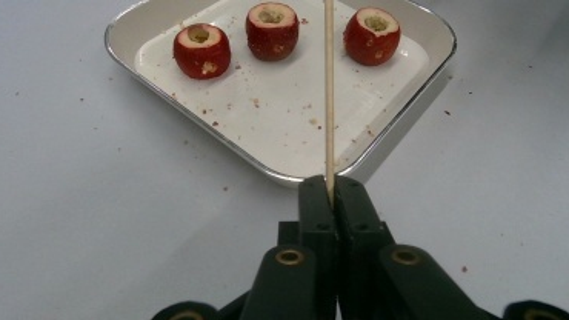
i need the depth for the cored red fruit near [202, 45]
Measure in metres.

approx. 0.165 metres

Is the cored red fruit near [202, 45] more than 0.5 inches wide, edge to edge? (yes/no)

yes

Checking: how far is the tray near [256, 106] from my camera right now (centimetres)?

approx. 17.1 centimetres

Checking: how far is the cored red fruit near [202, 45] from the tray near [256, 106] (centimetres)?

approx. 4.0 centimetres

